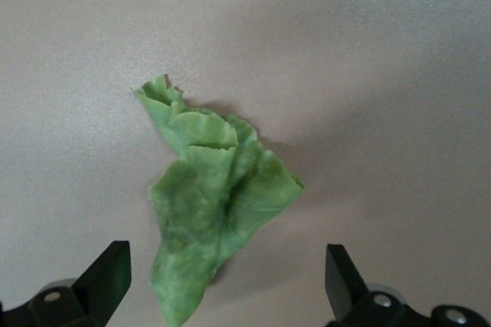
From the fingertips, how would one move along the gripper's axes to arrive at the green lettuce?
2 millimetres left, 34 millimetres up, 13 millimetres forward
